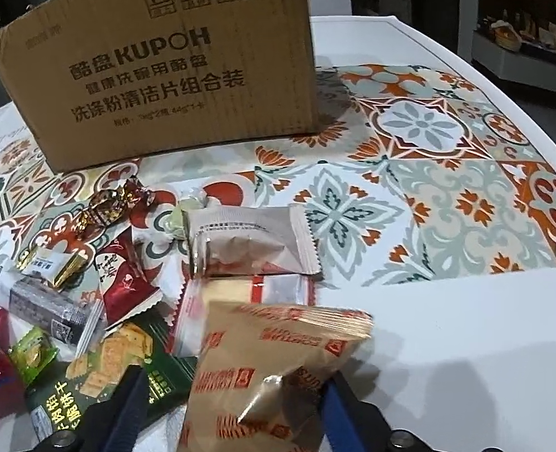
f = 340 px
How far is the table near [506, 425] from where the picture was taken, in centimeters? 10.4 centimeters
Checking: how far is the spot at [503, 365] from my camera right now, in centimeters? 12.3 centimeters
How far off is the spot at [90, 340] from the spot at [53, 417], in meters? 0.044 meters
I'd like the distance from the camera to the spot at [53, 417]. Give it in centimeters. 10.9 centimeters
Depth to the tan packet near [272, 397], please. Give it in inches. 3.6 inches
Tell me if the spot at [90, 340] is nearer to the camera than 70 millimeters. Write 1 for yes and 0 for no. 0
